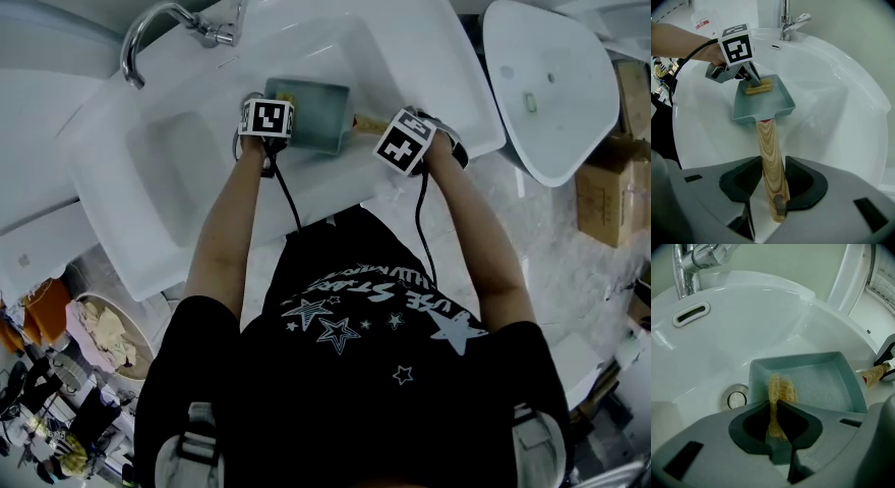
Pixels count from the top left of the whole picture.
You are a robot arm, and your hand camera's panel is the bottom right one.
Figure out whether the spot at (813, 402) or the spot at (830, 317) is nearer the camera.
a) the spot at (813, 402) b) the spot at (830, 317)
a
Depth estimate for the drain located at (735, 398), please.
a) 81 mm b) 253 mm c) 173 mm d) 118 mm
d
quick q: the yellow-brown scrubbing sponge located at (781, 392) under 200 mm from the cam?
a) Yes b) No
a
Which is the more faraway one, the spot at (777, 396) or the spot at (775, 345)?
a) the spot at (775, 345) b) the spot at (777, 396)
a
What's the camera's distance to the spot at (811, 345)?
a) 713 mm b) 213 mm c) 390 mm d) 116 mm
b
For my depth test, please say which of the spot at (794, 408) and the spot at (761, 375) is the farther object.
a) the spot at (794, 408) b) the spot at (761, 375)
b
